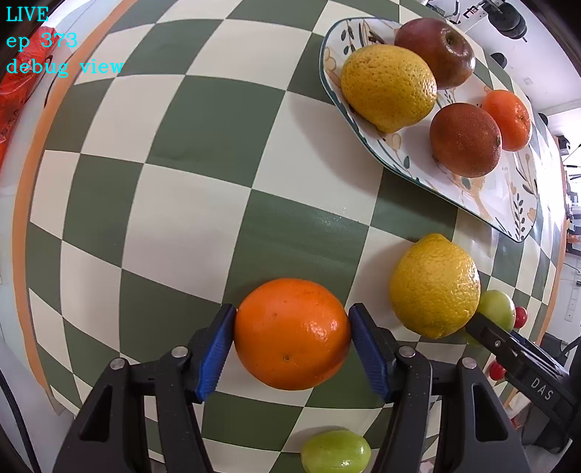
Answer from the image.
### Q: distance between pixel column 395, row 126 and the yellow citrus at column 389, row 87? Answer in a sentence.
The actual distance between pixel column 395, row 126 and the yellow citrus at column 389, row 87 is close to 3.1 centimetres.

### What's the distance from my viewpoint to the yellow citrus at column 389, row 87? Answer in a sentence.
In camera coordinates, the yellow citrus at column 389, row 87 has a depth of 9.8 centimetres.

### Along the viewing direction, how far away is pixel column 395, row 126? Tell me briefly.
Pixel column 395, row 126 sits 12.4 centimetres from the camera.

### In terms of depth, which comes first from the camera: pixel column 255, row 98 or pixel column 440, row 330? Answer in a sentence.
Of pixel column 255, row 98 and pixel column 440, row 330, the shallower in depth is pixel column 440, row 330.

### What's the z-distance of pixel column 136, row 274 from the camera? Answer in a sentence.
The camera is separated from pixel column 136, row 274 by 13.4 centimetres.

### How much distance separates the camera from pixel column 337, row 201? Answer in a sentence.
From the lens, pixel column 337, row 201 is about 14.7 centimetres away.

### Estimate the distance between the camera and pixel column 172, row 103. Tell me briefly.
The depth at pixel column 172, row 103 is 13.2 centimetres.

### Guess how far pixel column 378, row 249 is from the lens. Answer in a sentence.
From the viewpoint of this photo, pixel column 378, row 249 is 15.2 centimetres away.

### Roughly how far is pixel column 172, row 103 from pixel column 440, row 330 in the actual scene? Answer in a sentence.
The distance separating pixel column 172, row 103 and pixel column 440, row 330 is roughly 24.4 centimetres.

